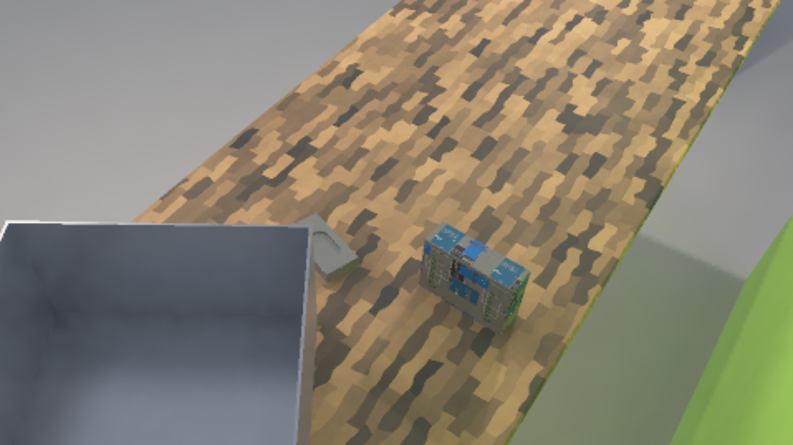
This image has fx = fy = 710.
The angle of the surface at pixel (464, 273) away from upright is 1°.
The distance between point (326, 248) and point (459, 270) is 17.1 cm.
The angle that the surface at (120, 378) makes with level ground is 0°.
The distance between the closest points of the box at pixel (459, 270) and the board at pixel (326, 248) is 7.6 cm.
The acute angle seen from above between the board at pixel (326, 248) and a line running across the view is 52°.
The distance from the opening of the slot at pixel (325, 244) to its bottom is 0.3 cm.
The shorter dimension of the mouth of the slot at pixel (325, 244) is 2.3 cm.
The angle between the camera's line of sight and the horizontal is 47°.
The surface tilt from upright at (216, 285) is 0°.
